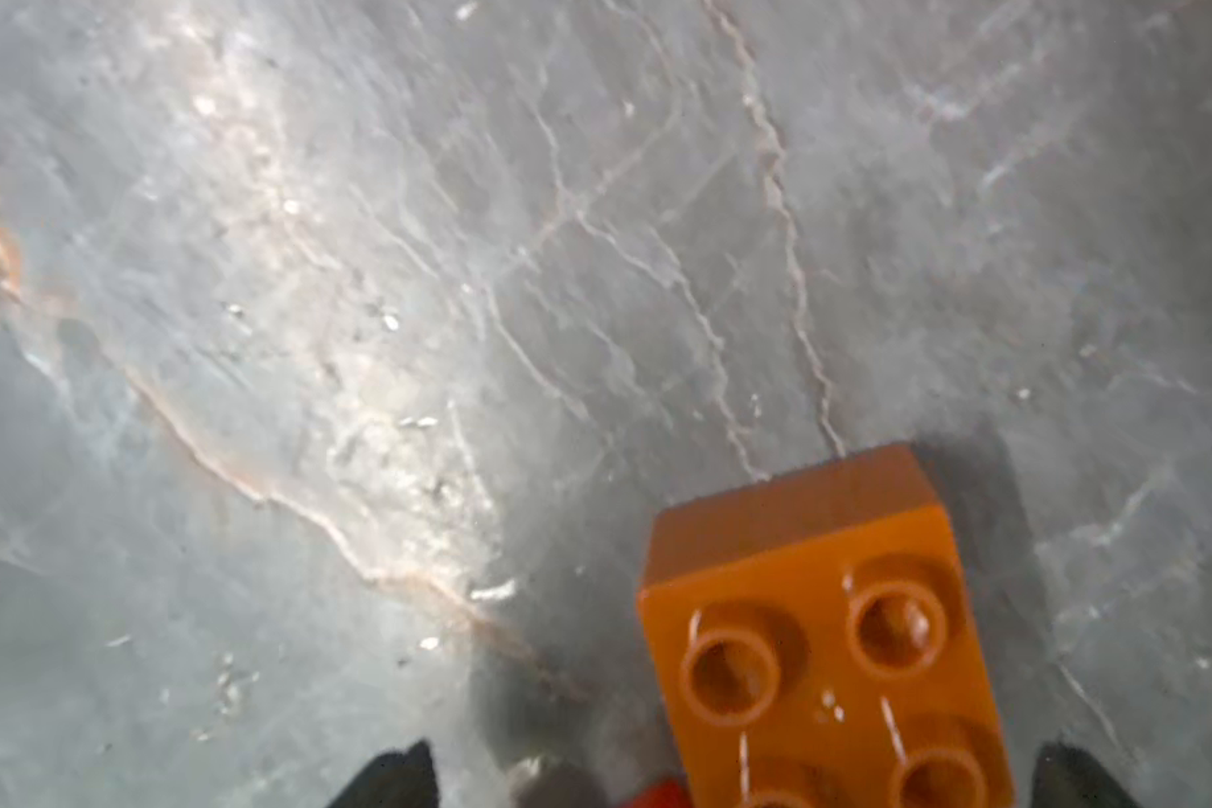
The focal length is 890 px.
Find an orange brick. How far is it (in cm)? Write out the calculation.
Pixel: (800, 597)
Opposite edges: (669, 715), (974, 627)
Size in the image = √((974 − 669)² + (715 − 627)²) = 317 px
True size ≈ 3.1 cm
Distance = focal length × true size / size in the image = 890 × 3.1 / 317 = 8.7 cm
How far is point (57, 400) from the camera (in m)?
0.10
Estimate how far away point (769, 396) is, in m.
0.10
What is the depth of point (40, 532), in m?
0.11
